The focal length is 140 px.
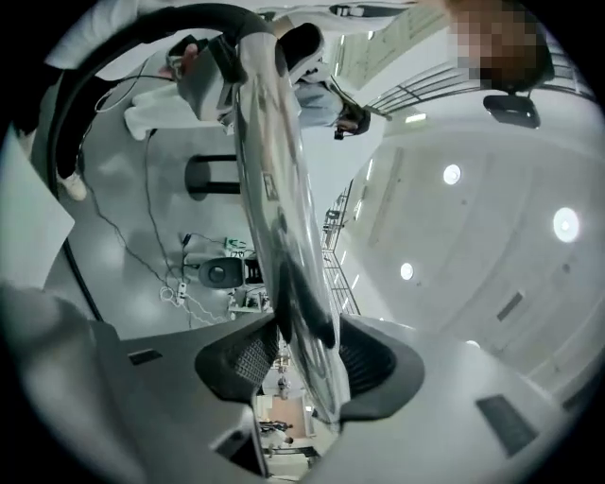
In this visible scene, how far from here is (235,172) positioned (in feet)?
8.65

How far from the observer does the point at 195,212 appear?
58.62 inches

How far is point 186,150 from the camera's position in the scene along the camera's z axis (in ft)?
3.63

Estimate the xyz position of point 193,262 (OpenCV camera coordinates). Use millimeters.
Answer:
(-1418, 215, 1510)

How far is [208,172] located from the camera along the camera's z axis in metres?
1.64

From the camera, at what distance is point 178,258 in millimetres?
1229

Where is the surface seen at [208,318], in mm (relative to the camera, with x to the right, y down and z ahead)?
(-1531, 1137, 1830)

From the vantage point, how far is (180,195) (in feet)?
3.84

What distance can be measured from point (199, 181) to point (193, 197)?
0.826 ft

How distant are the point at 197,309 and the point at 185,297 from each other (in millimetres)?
339

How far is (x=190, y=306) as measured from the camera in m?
1.41

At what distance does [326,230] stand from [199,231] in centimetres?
583.8

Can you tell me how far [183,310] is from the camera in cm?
126.5

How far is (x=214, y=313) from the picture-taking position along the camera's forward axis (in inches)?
80.11

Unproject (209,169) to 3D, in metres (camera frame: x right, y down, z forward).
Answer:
(-1.370, -1.063, 1.650)
